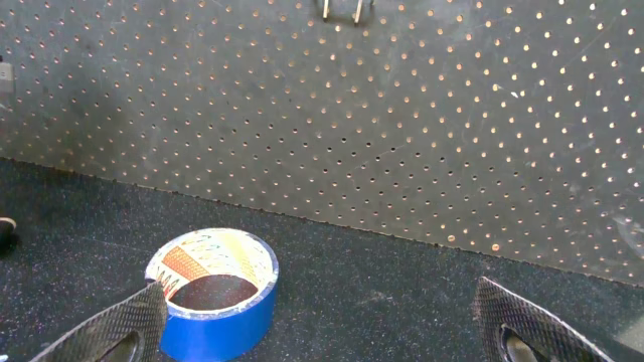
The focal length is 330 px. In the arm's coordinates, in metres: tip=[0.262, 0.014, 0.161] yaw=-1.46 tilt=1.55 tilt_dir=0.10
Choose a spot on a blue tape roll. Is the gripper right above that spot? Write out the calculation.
Blue tape roll: at (214, 292)
Going straight down, the gripper lands: below the image
Error right in the image ≈ -0.067 m
Error up in the image ≈ 0.124 m
Image right, in the arm's axes = (cos(yaw), sin(yaw)) = (cos(-1.46), sin(-1.46)) = (0.111, -0.994)
Image up, in the arm's axes = (-sin(yaw), cos(yaw)) = (0.994, 0.111)
Move = error right × image right + error up × image up = -0.067 × (0.111, -0.994) + 0.124 × (0.994, 0.111) = (0.116, 0.080) m
New position = tip + move = (0.262, 0.014) + (0.116, 0.080) = (0.378, 0.094) m
Distance to move = √(0.116² + 0.080²) = 0.141 m
Lined up (within 0.02 m)? 0.141 ≥ 0.02, so no
